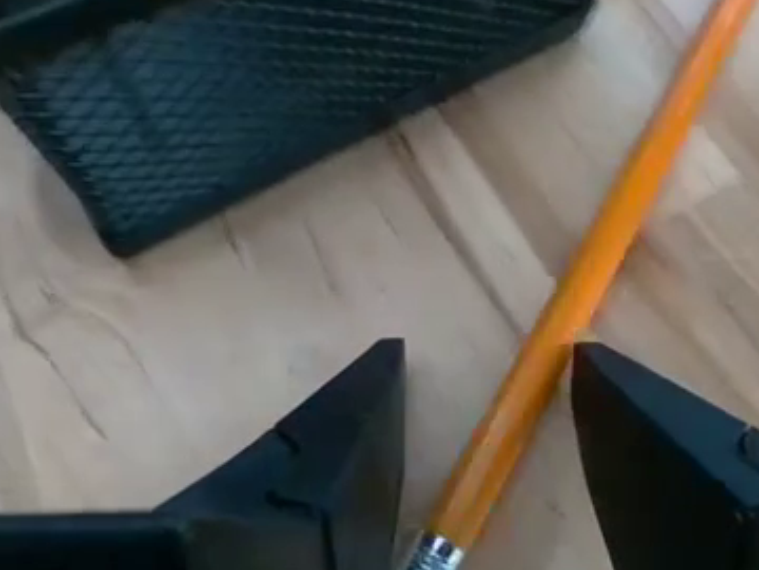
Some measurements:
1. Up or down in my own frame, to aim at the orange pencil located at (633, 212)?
The answer is up.
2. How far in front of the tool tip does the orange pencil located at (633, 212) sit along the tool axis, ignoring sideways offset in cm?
2.1 cm.
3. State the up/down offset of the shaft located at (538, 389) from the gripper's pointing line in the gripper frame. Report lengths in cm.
Shift 0.3 cm down to line up.
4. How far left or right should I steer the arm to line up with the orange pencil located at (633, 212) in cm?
2.5 cm to the right.
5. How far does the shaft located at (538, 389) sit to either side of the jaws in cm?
Best guess: 0.6 cm to the right.
